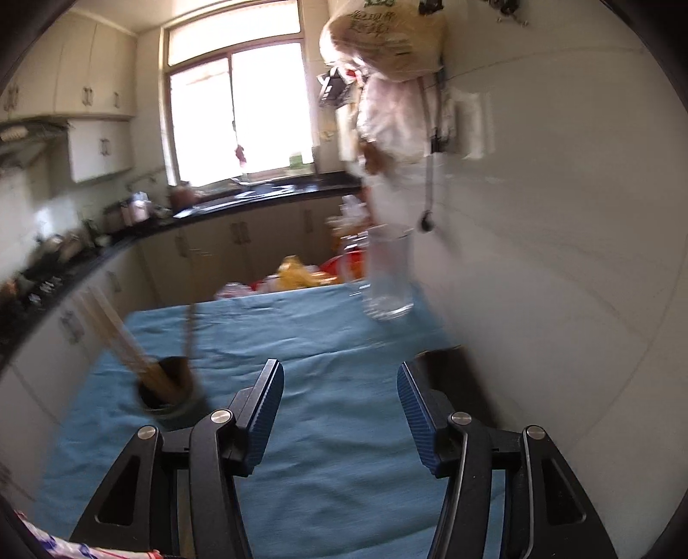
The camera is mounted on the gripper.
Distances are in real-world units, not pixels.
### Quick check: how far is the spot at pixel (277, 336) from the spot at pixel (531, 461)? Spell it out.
seventeen inches

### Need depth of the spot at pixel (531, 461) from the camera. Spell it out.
two inches

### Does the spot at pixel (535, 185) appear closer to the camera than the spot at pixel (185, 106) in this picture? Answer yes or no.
yes

